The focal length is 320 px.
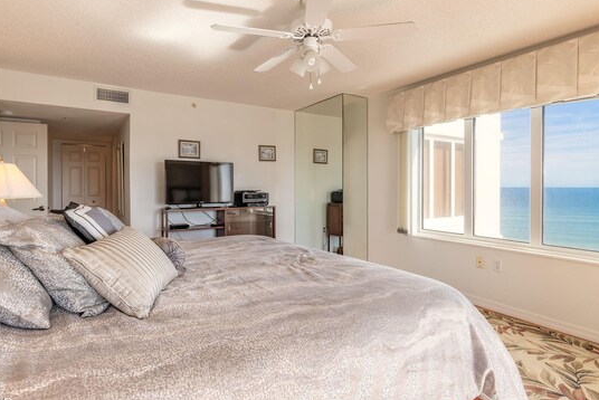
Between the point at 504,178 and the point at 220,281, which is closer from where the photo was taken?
the point at 220,281

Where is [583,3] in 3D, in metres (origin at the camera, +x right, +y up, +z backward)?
(1.85, 1.29, -2.17)

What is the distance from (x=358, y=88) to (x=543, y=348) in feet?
10.1

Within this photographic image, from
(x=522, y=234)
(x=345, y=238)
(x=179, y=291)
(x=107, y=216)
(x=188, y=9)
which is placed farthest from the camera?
(x=345, y=238)

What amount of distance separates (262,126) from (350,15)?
2802 mm

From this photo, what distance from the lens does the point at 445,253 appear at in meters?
3.63

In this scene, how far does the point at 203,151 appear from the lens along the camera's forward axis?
4.38 meters

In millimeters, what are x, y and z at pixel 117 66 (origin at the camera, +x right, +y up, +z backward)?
(-1808, 1329, -3041)

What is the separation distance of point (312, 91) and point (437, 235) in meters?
2.29

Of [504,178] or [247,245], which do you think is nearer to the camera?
[247,245]

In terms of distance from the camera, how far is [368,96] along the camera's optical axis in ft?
14.4

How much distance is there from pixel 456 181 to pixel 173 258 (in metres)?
3.23

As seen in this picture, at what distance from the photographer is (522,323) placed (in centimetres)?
296

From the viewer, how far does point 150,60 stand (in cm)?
292

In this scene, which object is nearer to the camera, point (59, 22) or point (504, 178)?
point (59, 22)

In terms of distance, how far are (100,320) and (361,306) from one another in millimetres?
887

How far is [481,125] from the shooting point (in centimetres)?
341

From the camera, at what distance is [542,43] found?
2.77 meters

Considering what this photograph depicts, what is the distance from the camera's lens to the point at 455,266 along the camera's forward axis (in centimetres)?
355

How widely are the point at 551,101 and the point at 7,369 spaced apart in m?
3.53

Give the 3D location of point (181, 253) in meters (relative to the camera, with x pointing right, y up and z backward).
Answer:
(-0.62, -0.27, -1.65)

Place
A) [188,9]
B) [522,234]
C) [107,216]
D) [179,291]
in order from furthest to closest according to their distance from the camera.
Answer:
[522,234], [188,9], [107,216], [179,291]

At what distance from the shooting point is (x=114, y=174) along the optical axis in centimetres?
586
